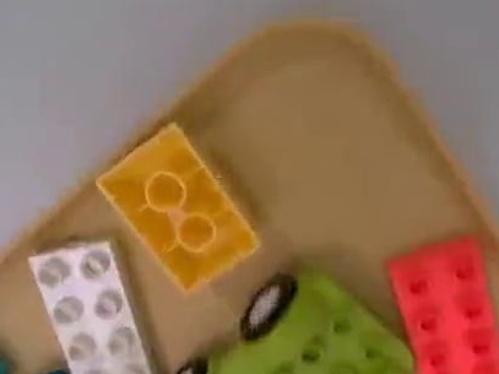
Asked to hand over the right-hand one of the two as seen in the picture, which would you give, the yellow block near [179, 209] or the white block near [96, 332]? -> the yellow block
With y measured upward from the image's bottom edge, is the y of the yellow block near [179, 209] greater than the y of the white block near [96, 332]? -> yes
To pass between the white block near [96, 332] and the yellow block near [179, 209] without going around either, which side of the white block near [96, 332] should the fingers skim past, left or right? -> right
